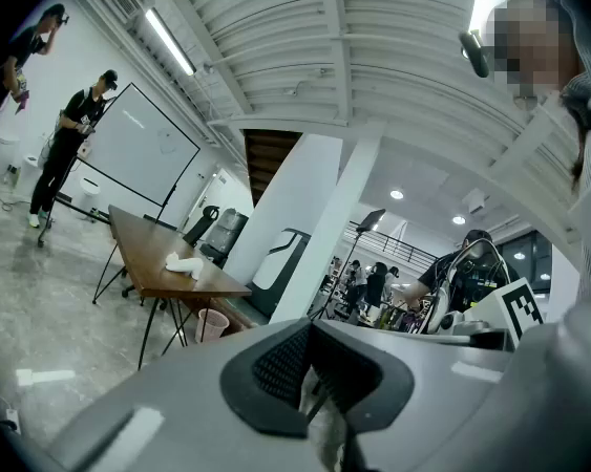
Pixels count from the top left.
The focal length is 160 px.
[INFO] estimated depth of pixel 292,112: 1.96 metres
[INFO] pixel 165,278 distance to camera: 0.46 metres
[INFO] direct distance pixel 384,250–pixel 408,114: 6.37 metres
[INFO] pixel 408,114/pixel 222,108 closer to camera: pixel 408,114
